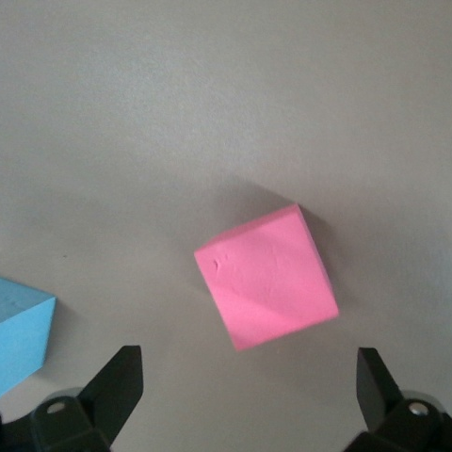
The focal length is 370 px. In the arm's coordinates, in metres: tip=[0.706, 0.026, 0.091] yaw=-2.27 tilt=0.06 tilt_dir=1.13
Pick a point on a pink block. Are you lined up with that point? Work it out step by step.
Pink block: pixel (262, 267)
Going straight down, the gripper lands at: (257, 337)
Offset right in the picture: about 0.004 m
Offset up in the picture: about 0.039 m
Picture right, in the arm's axes = (cos(yaw), sin(yaw)) = (cos(-2.27), sin(-2.27)) = (-0.644, -0.765)
Picture up, in the arm's axes = (-sin(yaw), cos(yaw)) = (0.765, -0.644)
Move = offset right * picture right + offset up * picture up = 0.004 * (-0.644, -0.765) + 0.039 * (0.765, -0.644) = (0.027, -0.028) m
Goal = tip + move = (0.706, 0.026) + (0.027, -0.028) = (0.733, -0.002) m
Length of the move = sqrt(0.027^2 + (-0.028)^2) = 0.039 m
Lined up (within 0.02 m)? 0.039 >= 0.02, so no
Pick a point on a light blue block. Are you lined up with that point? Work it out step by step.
Light blue block: pixel (10, 314)
Going straight down, the gripper lands at: (257, 337)
Offset right in the picture: about -0.159 m
Offset up in the picture: about 0.005 m
Picture right, in the arm's axes = (cos(yaw), sin(yaw)) = (cos(-2.27), sin(-2.27)) = (-0.644, -0.765)
Picture up, in the arm's axes = (-sin(yaw), cos(yaw)) = (0.765, -0.644)
Move = offset right * picture right + offset up * picture up = -0.159 * (-0.644, -0.765) + 0.005 * (0.765, -0.644) = (0.106, 0.118) m
Goal = tip + move = (0.706, 0.026) + (0.106, 0.118) = (0.812, 0.144) m
Length of the move = sqrt(0.106^2 + 0.118^2) = 0.159 m
Lined up (within 0.02 m)? 0.159 >= 0.02, so no
